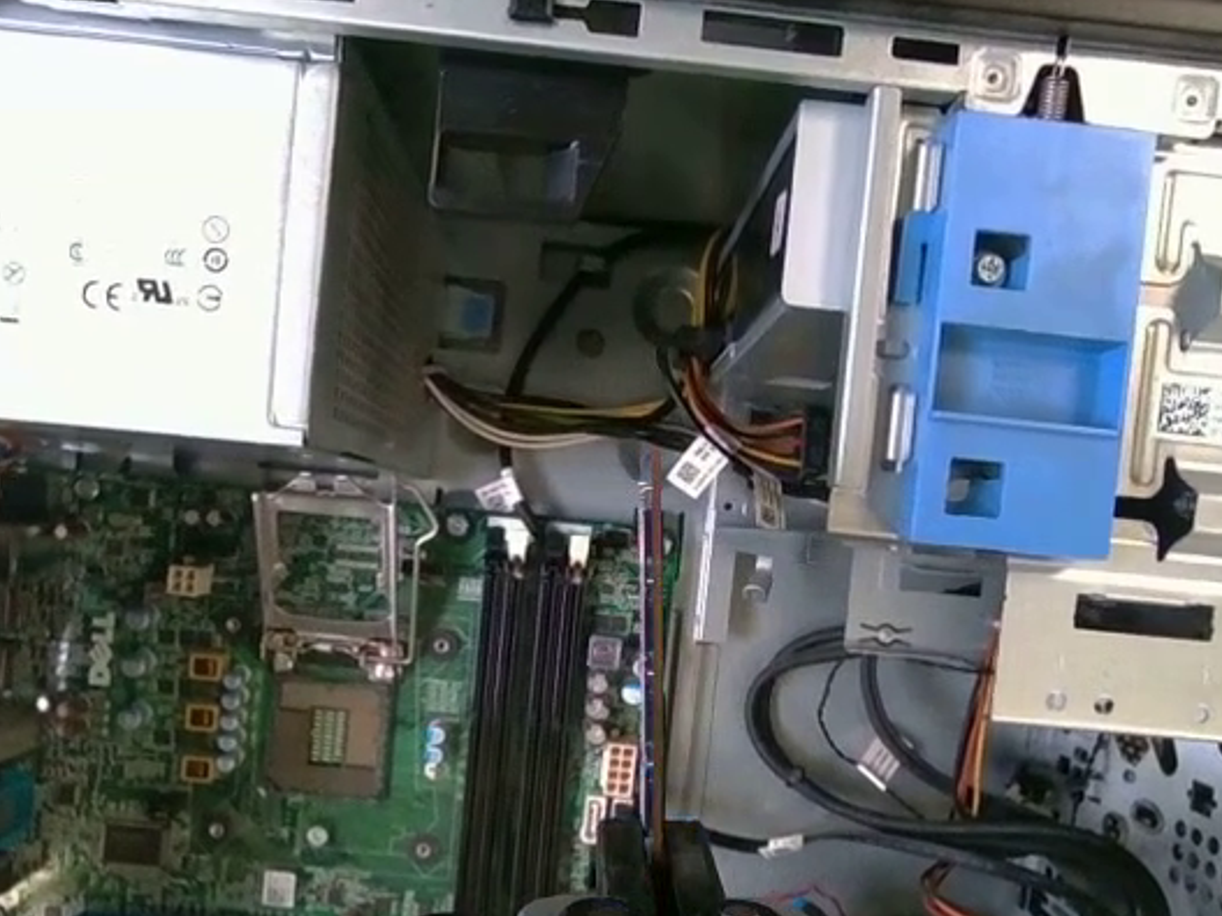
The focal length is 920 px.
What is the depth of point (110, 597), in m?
0.32
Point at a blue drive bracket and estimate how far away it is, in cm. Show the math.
Location: (1019, 323)
Endpoints: (984, 550), (1034, 119)
Apparent span = sqrt((1034 - 984)**2 + (550 - 119)**2) = 434 px
True span ~ 8.1 cm
Distance from the camera = focal length * true span / apparent span = 920 * 8.1 / 434 = 17.2 cm
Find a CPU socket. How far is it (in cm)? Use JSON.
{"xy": [337, 720], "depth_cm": 32.7}
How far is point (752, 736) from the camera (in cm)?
33.8
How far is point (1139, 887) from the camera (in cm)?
26.9
